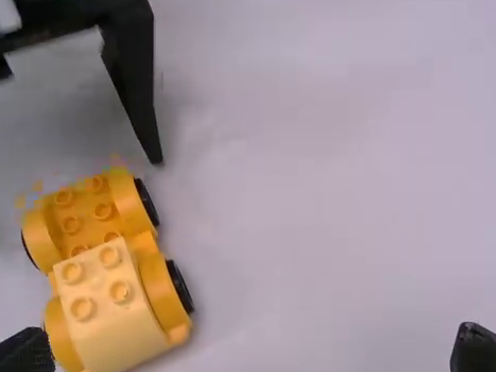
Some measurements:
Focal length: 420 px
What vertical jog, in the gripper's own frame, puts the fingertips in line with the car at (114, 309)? 4.0 centimeters down
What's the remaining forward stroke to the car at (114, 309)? Approximately 5.9 centimeters
